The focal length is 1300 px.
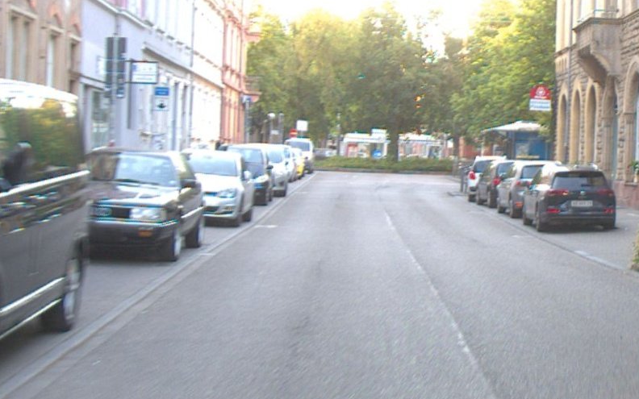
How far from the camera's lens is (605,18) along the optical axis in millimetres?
37911

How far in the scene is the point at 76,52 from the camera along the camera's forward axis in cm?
3421

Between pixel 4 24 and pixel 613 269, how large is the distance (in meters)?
13.6

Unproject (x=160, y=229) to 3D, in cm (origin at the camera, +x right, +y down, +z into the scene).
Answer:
(-199, 35, 1689)

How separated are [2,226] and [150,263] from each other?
8.97m

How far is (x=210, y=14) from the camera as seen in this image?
206ft

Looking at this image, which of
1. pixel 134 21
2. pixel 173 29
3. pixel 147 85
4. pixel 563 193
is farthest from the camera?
pixel 173 29

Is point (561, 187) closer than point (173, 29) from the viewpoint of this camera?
Yes

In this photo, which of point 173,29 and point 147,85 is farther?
point 173,29

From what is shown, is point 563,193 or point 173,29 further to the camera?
point 173,29

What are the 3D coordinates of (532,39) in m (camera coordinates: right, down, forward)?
(11.24, -8.08, 68.04)

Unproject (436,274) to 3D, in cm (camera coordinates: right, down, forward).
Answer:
(148, 91, 1656)

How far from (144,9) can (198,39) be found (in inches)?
625

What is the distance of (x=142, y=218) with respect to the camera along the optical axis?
55.8 feet

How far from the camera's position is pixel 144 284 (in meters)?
14.7

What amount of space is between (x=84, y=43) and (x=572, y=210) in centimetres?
1392

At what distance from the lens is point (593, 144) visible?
43.7 m

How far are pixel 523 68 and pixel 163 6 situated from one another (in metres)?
25.2

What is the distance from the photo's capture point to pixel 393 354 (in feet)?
32.7

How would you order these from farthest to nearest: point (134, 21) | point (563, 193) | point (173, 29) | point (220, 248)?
point (173, 29), point (134, 21), point (563, 193), point (220, 248)

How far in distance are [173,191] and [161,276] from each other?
2.59m

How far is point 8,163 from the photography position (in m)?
8.23

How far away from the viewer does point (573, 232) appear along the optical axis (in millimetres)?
27535
